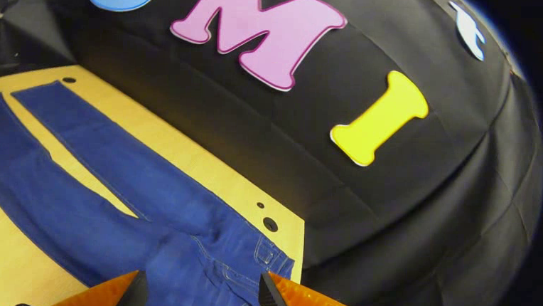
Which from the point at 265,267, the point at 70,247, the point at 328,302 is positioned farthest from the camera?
the point at 265,267

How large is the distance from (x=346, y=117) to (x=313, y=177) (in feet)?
0.707

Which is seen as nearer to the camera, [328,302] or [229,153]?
[328,302]

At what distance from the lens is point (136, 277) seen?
0.325 feet

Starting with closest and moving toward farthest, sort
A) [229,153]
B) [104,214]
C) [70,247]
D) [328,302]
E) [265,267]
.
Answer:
[328,302] < [70,247] < [104,214] < [265,267] < [229,153]

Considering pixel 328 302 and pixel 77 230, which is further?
pixel 77 230

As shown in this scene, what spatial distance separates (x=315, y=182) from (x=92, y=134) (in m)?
0.605

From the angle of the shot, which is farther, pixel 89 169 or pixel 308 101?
pixel 308 101

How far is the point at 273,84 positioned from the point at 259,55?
8.1cm

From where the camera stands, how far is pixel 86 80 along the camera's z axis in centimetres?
54.0

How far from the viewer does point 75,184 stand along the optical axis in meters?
0.280

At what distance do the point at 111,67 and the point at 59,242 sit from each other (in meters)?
0.599

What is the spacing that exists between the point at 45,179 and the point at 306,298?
1.375 ft

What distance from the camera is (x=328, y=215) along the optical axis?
70.5 centimetres

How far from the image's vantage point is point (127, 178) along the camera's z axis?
0.387 metres

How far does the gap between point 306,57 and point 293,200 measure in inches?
18.27

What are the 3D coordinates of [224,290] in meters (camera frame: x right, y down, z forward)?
(-0.066, 0.270, 0.322)

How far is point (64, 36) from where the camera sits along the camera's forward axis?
1.383 feet

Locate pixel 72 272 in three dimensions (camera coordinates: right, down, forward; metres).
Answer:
(-0.249, 0.178, 0.171)

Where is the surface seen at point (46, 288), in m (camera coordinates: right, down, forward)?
(-0.265, 0.192, 0.123)

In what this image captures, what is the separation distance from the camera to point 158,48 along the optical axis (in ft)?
1.616

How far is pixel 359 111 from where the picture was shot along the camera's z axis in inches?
20.19

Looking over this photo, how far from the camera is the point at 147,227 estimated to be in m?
0.325
